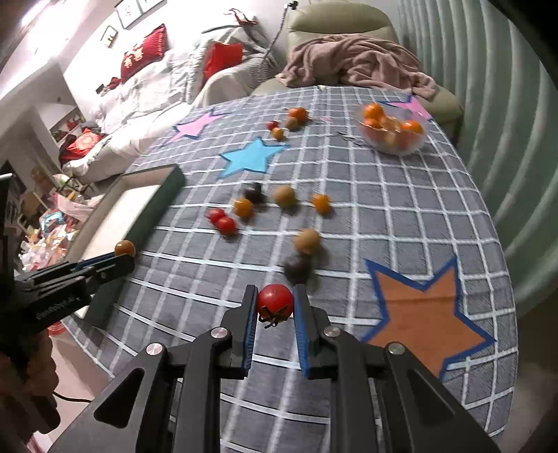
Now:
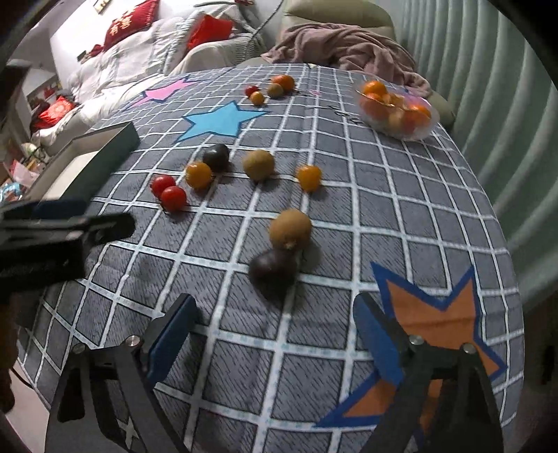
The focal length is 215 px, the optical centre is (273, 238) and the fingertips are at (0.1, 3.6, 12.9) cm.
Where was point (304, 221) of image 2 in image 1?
[316, 236]
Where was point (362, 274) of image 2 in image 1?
[359, 268]
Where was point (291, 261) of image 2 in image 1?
[309, 262]
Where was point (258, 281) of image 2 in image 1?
[290, 276]
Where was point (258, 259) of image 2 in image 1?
[289, 262]
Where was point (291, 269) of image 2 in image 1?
[309, 267]
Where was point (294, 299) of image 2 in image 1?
[313, 286]
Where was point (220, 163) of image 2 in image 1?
[257, 197]
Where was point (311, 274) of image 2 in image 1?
[323, 269]
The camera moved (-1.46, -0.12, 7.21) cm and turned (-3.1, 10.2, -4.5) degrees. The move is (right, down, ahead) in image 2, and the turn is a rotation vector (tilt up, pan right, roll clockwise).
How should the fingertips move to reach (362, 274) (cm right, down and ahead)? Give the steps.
Match in image 1: (359, 268)
Lens distortion: small
With the camera's turn undone = (359, 268) rotated by (3.1, -10.2, 4.5) degrees = (315, 260)
Shift in x = 315 - 362 = -47 px
Pixels from centre = 315 - 273 = 42 px
Depth = (focal length * move right - pixels from centre * move ahead) / shift = (215 * (-1.46) - 42 * 7.21) / (-47) = (-313.9 - 302.82) / (-47) = -616.72 / (-47) = 13.1 cm
Right of the camera ~ 5.8 cm
Down from the camera ~ 2.4 cm
Offset = (right, down, depth) - fingertips = (5.8, 2.4, 13.1) - (0.1, 3.6, 12.9) = (5.7, -1.2, 0.2) cm
Between the fingers? no
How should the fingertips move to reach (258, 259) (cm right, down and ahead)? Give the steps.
Match in image 1: (289, 262)
Lens distortion: small
With the camera's turn undone = (289, 262) rotated by (3.1, -10.2, 4.5) degrees = (249, 250)
Shift in x = 249 - 258 = -9 px, too small to triangulate
Estimated depth ~ 11.4 cm
Right of the camera = (x - centre x) * depth / focal length = (258 - 273) * 11.4 / 215 = -0.8 cm
Down from the camera = (y - centre y) * depth / focal length = (259 - 238) * 11.4 / 215 = 1.1 cm
Offset = (right, down, depth) - fingertips = (-0.8, 1.1, 11.4) - (0.1, 3.6, 12.9) = (-0.9, -2.5, -1.5) cm
Between the fingers? no
